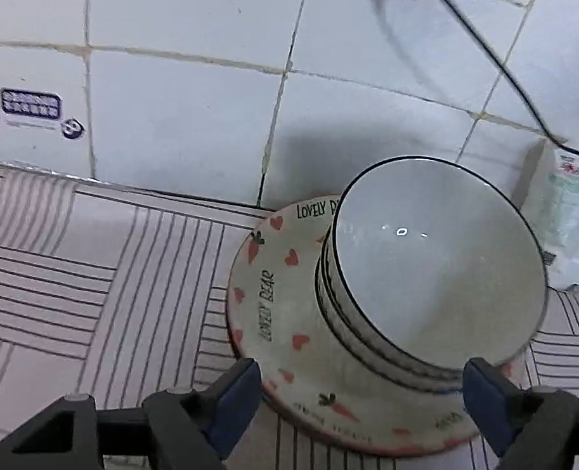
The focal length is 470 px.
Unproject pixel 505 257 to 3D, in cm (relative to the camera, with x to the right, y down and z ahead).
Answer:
(11.7, 1.2, 24.1)

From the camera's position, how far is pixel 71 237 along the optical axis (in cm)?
34.9

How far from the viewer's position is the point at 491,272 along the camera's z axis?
242mm

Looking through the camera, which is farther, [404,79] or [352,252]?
[404,79]

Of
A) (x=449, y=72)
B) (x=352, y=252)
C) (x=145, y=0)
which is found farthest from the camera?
(x=449, y=72)

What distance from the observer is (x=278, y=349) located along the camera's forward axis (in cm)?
28.6

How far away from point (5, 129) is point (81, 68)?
0.339ft

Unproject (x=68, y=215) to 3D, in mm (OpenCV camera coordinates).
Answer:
(-181, -18, 361)

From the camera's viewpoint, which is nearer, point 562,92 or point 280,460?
point 280,460

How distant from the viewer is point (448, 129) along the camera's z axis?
35.9 cm

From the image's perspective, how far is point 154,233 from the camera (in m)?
0.370

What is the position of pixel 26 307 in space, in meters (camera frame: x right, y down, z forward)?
(-0.189, 0.048, 0.300)

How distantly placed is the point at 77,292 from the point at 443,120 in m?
0.304

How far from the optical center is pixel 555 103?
332 millimetres

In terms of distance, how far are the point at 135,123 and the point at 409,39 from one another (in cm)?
21.9

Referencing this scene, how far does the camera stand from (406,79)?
332mm

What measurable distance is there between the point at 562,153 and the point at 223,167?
280 millimetres

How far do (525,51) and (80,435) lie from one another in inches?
14.07

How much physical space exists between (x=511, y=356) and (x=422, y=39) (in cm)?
22.4

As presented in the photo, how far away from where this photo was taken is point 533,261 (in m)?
0.233

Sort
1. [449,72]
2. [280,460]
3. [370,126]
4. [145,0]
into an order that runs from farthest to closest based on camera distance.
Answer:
[370,126], [449,72], [145,0], [280,460]

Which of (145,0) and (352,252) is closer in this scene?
(352,252)

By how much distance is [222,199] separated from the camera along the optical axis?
41.3cm
